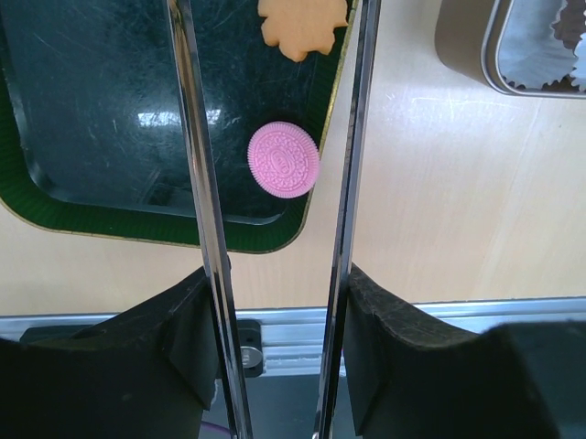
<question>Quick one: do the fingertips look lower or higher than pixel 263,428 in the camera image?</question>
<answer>Higher.</answer>
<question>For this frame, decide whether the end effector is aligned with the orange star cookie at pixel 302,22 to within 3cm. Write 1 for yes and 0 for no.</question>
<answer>0</answer>
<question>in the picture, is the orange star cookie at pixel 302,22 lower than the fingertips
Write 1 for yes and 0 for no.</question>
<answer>0.</answer>
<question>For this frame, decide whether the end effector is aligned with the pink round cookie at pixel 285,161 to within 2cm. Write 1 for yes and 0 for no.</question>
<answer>1</answer>
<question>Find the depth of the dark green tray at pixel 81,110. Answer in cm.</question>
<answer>Approximately 20.3cm.</answer>
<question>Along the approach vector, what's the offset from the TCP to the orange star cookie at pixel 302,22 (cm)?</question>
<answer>Approximately 9.6cm.</answer>
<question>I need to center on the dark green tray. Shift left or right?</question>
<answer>Left.</answer>
